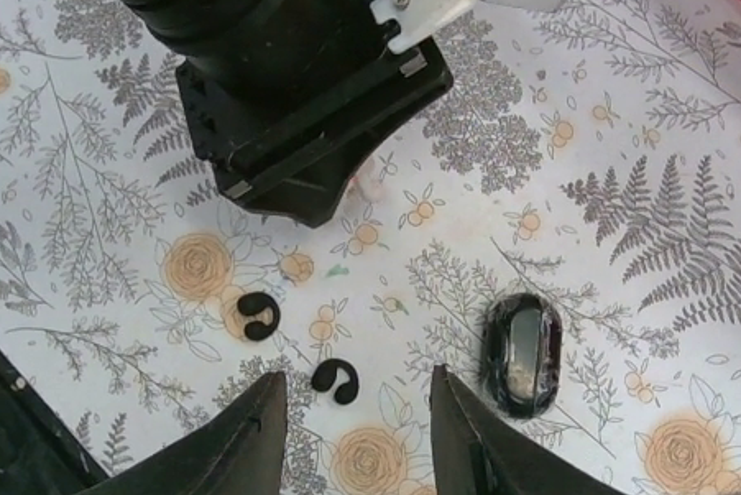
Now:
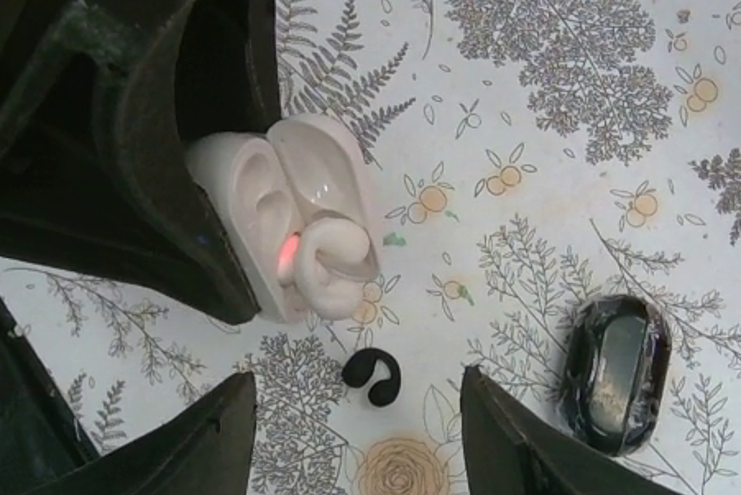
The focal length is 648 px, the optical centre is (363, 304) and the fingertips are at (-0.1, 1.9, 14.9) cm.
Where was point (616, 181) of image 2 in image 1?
[507, 206]
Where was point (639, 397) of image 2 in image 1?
[543, 369]
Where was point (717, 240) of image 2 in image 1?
[586, 244]
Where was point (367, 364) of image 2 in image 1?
[330, 372]
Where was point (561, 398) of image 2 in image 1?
[485, 379]
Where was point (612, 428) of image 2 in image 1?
[525, 395]
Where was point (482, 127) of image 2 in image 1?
[398, 173]
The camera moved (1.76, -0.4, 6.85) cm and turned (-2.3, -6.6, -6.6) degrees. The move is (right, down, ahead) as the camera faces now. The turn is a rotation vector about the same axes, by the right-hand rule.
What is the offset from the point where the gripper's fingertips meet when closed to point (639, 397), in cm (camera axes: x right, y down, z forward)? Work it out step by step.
In image 1: (543, 369)
Lens distortion: small
With the camera's turn undone = (543, 369) rotated by (2.3, 6.6, 6.6) degrees = (618, 370)
Parallax in y = 370 − 397 = -27 px
Pixels from centre = 370 − 304 = 66 px
Depth = (focal length × move down − pixels from centre × move ahead) ÷ parallax = (648 × (-0.4) − 66 × 6.85) ÷ (-27) = (-259.2 − 452.1) ÷ (-27) = -711.3 ÷ (-27) = 26.3 cm
Right of the camera = (x − centre x) × depth ÷ focal length = (639 − 363) × 26.3 ÷ 648 = 11.2 cm
Down from the camera = (y − centre y) × depth ÷ focal length = (397 − 304) × 26.3 ÷ 648 = 3.8 cm
Offset = (right, down, depth) − fingertips = (11.2, 3.8, 26.3) − (-0.1, 1.9, 14.9) = (11.3, 1.9, 11.4) cm
Between the fingers? no
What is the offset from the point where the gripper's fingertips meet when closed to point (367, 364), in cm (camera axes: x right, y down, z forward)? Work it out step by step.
In image 1: (330, 372)
Lens distortion: small
With the camera's turn undone = (330, 372) rotated by (2.3, 6.6, 6.6) degrees = (398, 346)
Parallax in x = 398 − 367 = 31 px
Pixels from centre = 398 − 363 = 35 px
Depth = (focal length × move right − pixels from centre × move ahead) ÷ parallax = (648 × 1.76 − 35 × 6.85) ÷ 31 = (1140.48 − 239.75) ÷ 31 = 900.73 ÷ 31 = 29.1 cm
Right of the camera = (x − centre x) × depth ÷ focal length = (367 − 363) × 29.1 ÷ 648 = 0.2 cm
Down from the camera = (y − centre y) × depth ÷ focal length = (364 − 304) × 29.1 ÷ 648 = 2.7 cm
Offset = (right, down, depth) − fingertips = (0.2, 2.7, 29.1) − (-0.1, 1.9, 14.9) = (0.3, 0.8, 14.2) cm
Between the fingers? no
